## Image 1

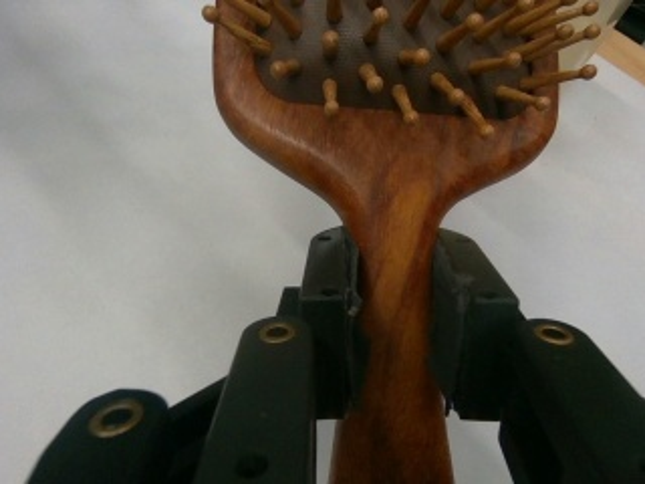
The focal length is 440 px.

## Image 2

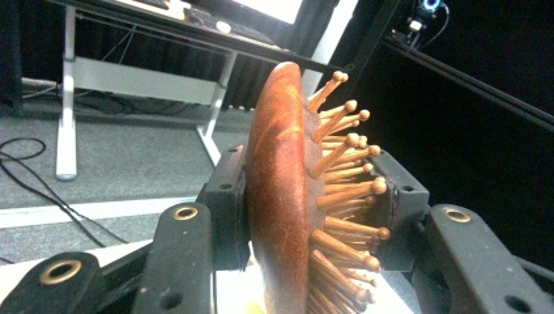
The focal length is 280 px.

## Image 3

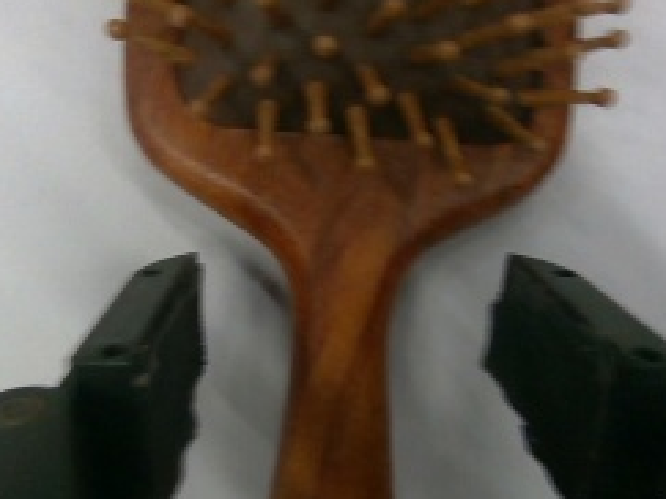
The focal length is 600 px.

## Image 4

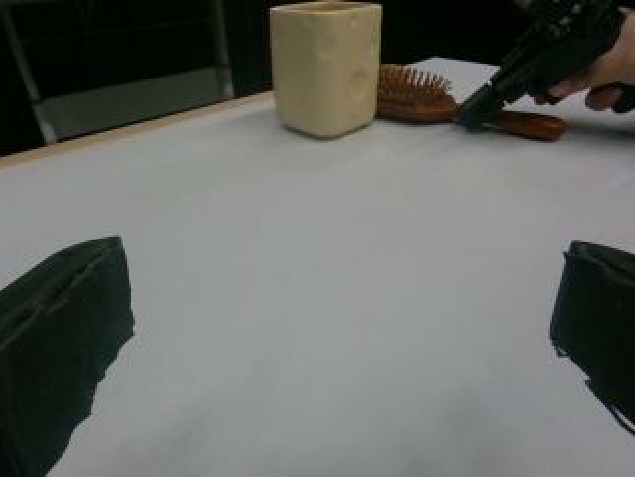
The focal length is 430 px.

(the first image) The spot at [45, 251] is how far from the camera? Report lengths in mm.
209 millimeters
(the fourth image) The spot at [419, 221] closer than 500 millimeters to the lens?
yes
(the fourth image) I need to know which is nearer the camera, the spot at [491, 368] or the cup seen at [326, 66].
the spot at [491, 368]
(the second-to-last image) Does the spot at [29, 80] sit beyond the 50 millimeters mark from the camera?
yes
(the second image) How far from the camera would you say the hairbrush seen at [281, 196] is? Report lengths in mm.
70 millimeters
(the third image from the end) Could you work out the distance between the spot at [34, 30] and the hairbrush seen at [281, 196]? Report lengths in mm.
1843 millimeters
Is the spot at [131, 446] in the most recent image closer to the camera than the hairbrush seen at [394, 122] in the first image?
no
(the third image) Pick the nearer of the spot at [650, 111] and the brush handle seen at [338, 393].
the brush handle seen at [338, 393]
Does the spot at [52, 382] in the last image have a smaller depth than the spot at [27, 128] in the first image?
yes
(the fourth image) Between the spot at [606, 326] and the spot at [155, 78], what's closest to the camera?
the spot at [606, 326]
